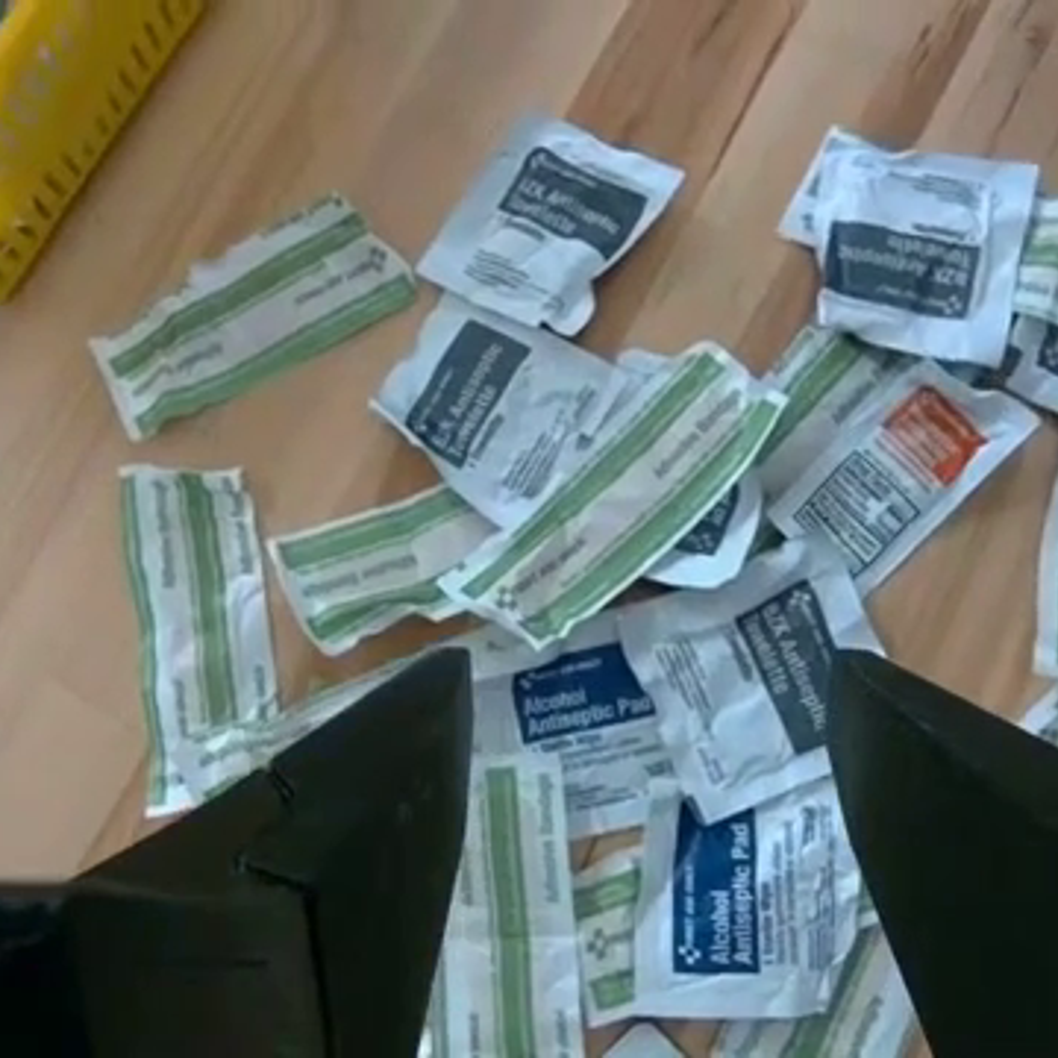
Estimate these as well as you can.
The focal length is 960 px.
Input: Where would you grab the green-and-white strip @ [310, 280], its right or left side, to pull it in toward the middle of the image?
Output: Right.
Input: If I put my fingers on the right side of the white square packet @ [565, 201], from the camera's view, are they between the white square packet @ [565, 201] and the green-and-white strip?
Output: No.
